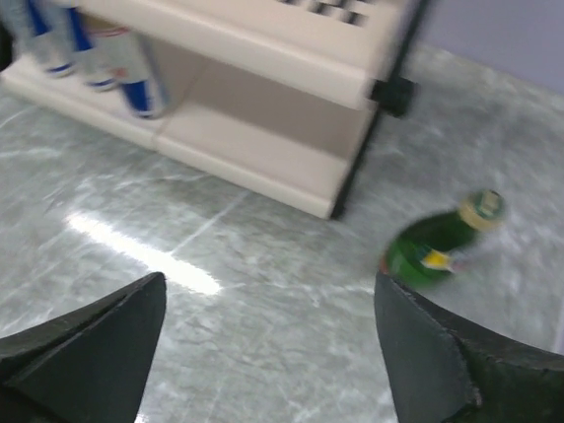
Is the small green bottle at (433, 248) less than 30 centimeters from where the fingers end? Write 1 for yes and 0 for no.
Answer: 1
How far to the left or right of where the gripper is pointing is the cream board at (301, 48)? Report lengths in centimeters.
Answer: Right by 1.7 centimeters
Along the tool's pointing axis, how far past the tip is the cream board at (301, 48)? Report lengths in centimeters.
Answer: ~18.6 centimeters
